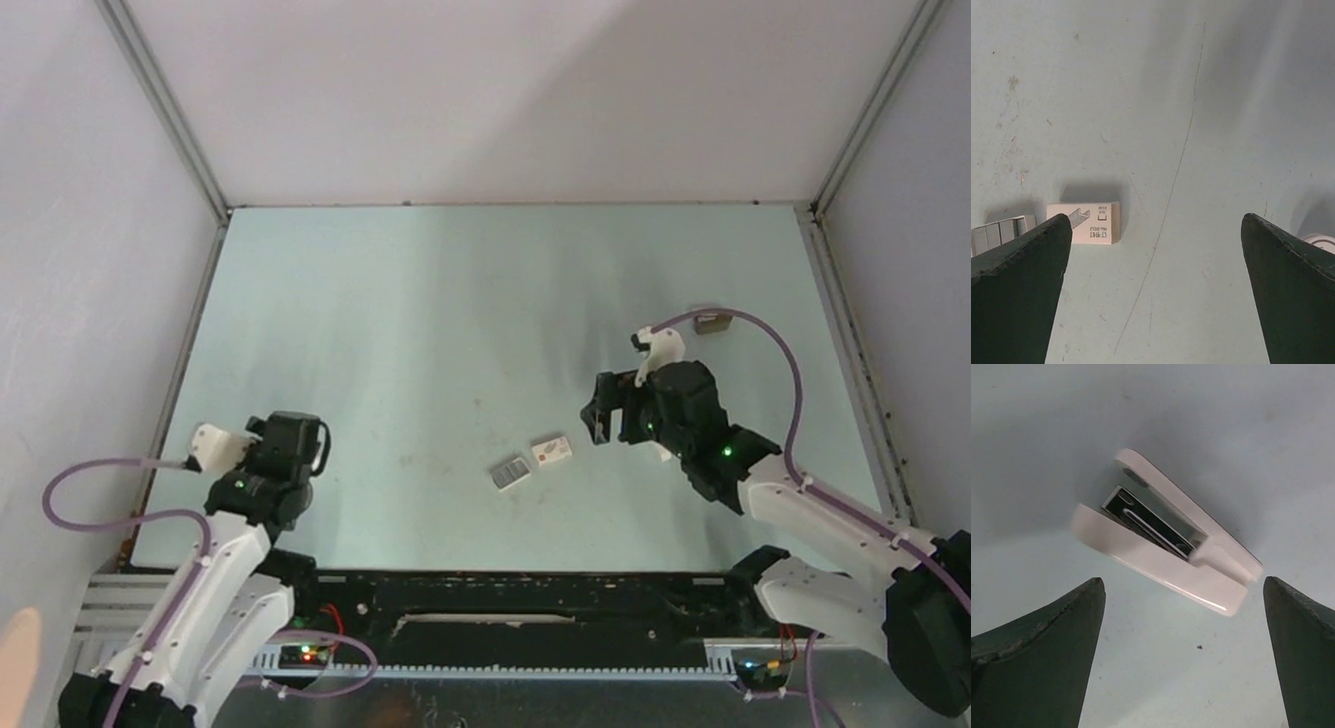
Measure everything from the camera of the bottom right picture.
<question>The point at column 1042, row 645 or the stapler at column 1168, row 534: which one is nearer the camera? Answer in a sentence.</question>
<answer>Weighing the point at column 1042, row 645 against the stapler at column 1168, row 534 for camera distance, the nearer is the point at column 1042, row 645.</answer>
<question>Camera distance of the point at column 979, row 497? Round it. Answer in a sentence.</question>
<answer>The distance from the camera to the point at column 979, row 497 is 7 inches.</answer>
<question>How much distance separates the camera from the point at column 1096, row 381? Round it. Answer in a sentence.</question>
<answer>In this image, the depth of the point at column 1096, row 381 is roughly 7 inches.</answer>
<question>How far does the point at column 1120, row 570 lie from the point of view of this shot? Round it. Answer in a sentence.</question>
<answer>The distance from the camera to the point at column 1120, row 570 is 7 inches.</answer>
<question>how far away is the point at column 1151, row 680 from the camera in this shot
Round it. Answer in a sentence.</question>
<answer>In camera coordinates, the point at column 1151, row 680 has a depth of 8 inches.</answer>
<question>Distance of the point at column 1308, row 389 from the lens? Round it. Answer in a sentence.</question>
<answer>The distance from the camera to the point at column 1308, row 389 is 8 inches.</answer>
<question>What is the distance between the camera and the point at column 984, row 599? Round it. Answer in a sentence.</question>
<answer>The point at column 984, row 599 appears at a camera distance of 7 inches.</answer>
